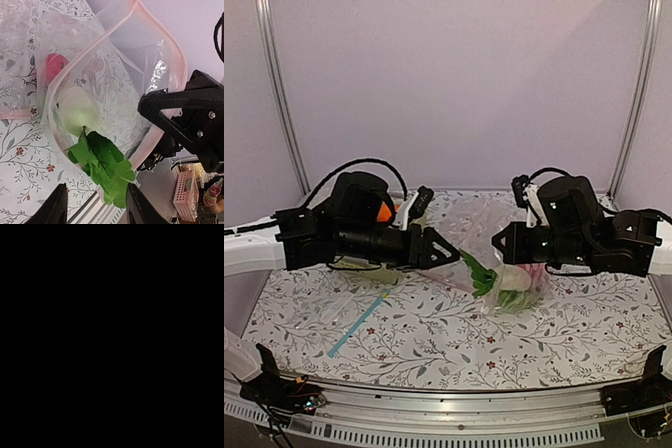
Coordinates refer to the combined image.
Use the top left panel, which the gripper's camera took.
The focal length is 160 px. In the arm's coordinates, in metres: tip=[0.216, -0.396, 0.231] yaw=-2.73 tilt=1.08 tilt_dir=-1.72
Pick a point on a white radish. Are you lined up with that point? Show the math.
White radish: pixel (77, 110)
Spot straight below the gripper: (9, 173)
Offset right in the picture ≈ 0.031 m
Offset up in the picture ≈ 0.084 m
Picture right, in the arm's axes = (cos(yaw), sin(yaw)) = (cos(-2.73), sin(-2.73)) = (-0.916, -0.400)
Picture up, in the arm's axes = (-sin(yaw), cos(yaw)) = (0.400, -0.916)
Move = offset right · picture right + offset up · picture up = 0.031 · (-0.916, -0.400) + 0.084 · (0.400, -0.916) = (0.005, -0.089) m
Target = tip + move = (0.216, -0.396) + (0.005, -0.089) = (0.221, -0.485) m
Length of the move = √(0.005² + (-0.089)²) = 0.089 m
Lined up (within 0.02 m)? 0.089 ≥ 0.02, so no
